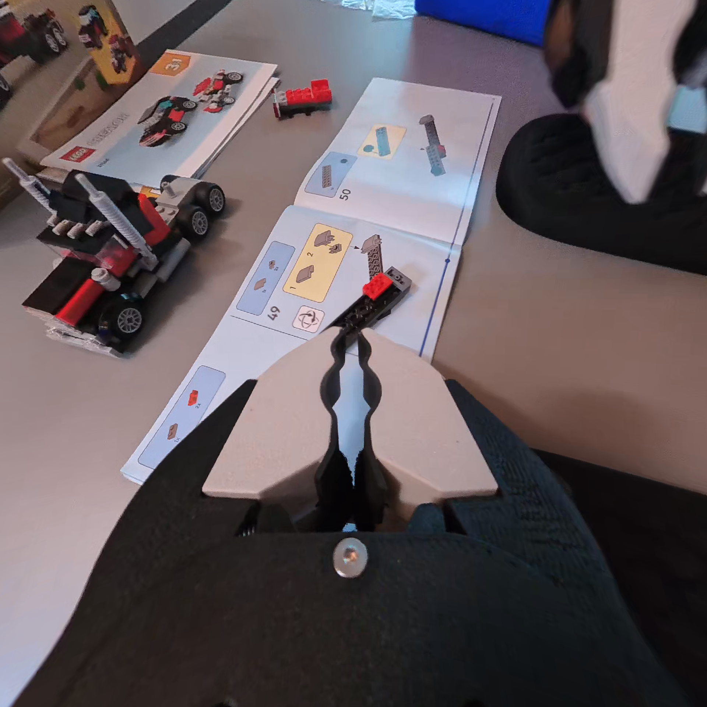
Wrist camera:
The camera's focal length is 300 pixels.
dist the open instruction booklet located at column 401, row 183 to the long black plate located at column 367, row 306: 12.1 cm
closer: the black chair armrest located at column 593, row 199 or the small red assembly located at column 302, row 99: the black chair armrest
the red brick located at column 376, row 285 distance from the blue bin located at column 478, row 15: 38.3 cm
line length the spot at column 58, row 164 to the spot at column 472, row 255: 33.0 cm
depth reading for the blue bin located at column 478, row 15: 32.6 cm
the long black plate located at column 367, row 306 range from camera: 17.4 cm
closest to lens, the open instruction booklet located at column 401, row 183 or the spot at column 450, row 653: the spot at column 450, row 653
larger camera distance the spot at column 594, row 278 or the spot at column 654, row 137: the spot at column 594, row 278
